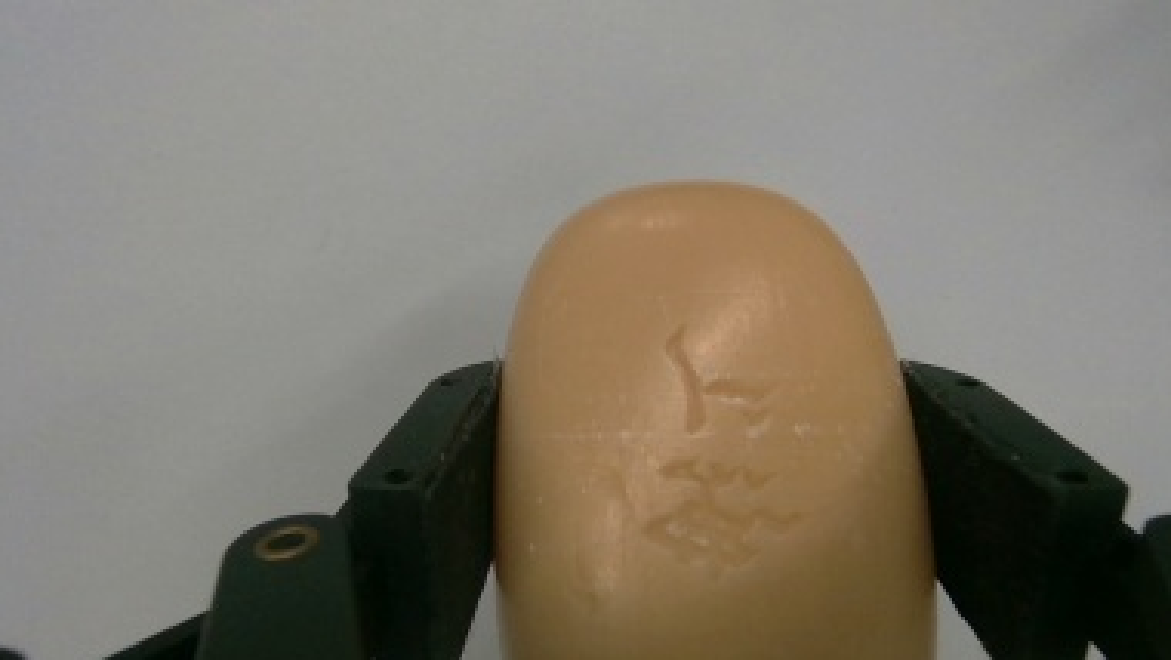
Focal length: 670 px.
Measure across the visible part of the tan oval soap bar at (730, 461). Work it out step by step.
Real span ≈ 5.3 cm
Edge pixels: (497, 461), (916, 461)
Apparent span = 916 − 497 = 419 px
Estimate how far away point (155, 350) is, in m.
0.17
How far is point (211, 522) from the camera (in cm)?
15.1
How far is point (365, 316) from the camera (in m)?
0.17
